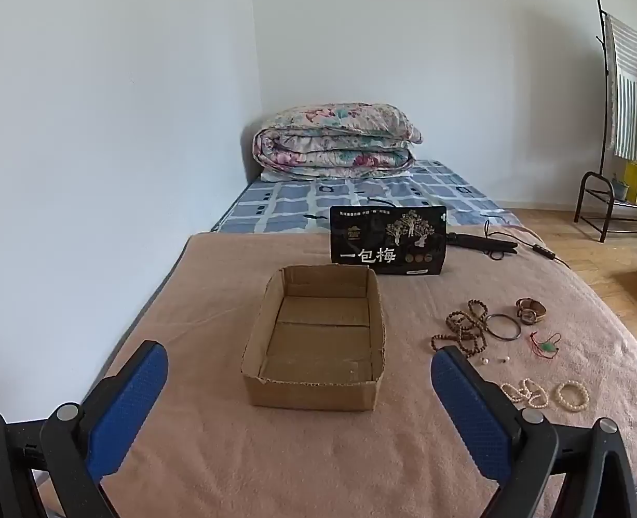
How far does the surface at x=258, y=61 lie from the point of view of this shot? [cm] 155.4 cm
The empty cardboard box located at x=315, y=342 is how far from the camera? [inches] 18.9 in
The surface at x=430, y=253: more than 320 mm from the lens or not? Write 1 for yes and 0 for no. 1
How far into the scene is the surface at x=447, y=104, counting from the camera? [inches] 64.9 in
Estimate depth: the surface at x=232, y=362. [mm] 446 mm
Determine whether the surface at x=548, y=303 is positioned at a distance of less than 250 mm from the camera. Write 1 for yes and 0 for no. 0
